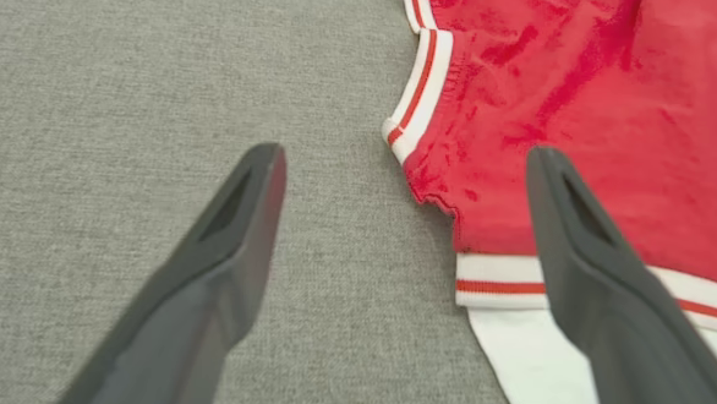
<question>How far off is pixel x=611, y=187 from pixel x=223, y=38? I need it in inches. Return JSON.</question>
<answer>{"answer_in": 7.0}</answer>
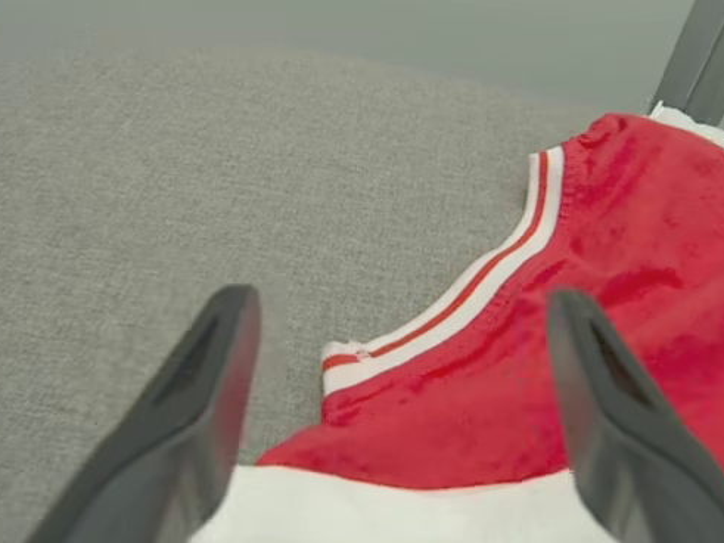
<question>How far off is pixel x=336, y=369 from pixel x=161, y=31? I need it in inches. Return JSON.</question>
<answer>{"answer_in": 11.2}</answer>
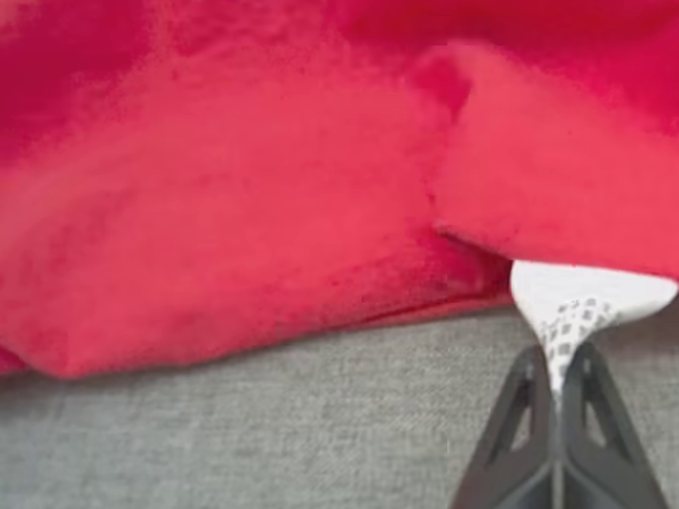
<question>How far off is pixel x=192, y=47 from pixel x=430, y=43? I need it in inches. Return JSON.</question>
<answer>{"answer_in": 2.2}</answer>
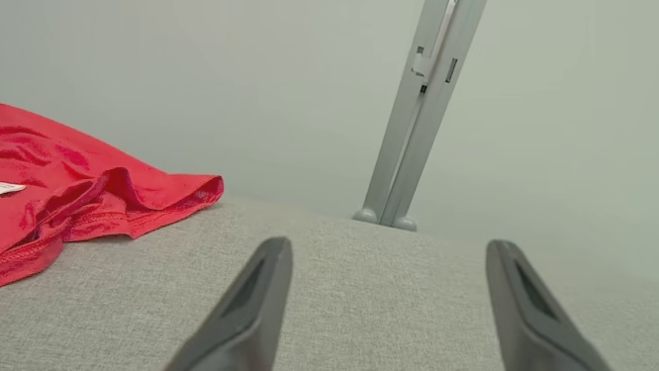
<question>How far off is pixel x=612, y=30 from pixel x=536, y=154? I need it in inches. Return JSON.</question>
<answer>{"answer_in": 8.0}</answer>
